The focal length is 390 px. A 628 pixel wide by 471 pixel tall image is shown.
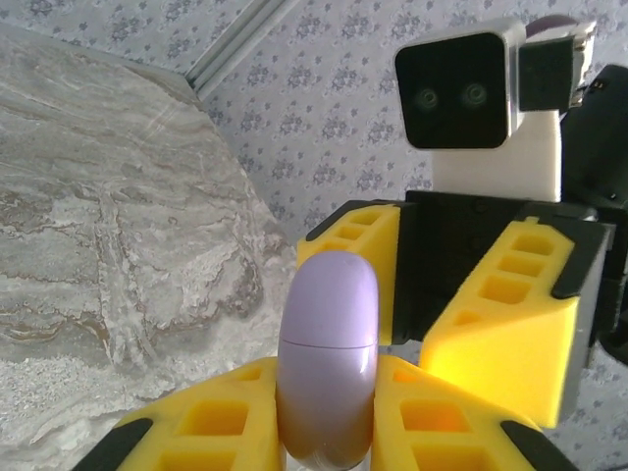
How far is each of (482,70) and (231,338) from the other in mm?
403

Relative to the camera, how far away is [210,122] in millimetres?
690

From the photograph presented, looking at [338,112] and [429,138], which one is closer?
[429,138]

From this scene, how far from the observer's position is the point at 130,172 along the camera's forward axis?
0.465 meters

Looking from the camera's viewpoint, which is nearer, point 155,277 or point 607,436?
point 155,277

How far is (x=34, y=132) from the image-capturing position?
1.265 ft

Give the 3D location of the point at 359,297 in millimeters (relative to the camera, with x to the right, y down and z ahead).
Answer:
(9, 11, 71)

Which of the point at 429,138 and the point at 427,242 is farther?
the point at 427,242

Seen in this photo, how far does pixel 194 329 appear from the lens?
0.418 metres

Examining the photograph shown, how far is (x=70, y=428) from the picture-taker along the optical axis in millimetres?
278

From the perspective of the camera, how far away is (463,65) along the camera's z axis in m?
0.125

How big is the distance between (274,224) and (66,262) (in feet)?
1.232

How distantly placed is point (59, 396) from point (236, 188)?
0.414 metres

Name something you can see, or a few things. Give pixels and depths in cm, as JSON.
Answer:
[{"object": "disc", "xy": [329, 363], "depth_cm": 6.6}]

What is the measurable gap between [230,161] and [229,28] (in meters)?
0.254

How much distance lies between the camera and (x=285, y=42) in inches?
27.81

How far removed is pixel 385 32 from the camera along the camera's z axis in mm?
638

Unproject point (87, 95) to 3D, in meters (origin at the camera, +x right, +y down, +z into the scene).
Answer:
(-0.280, -0.175, 0.476)
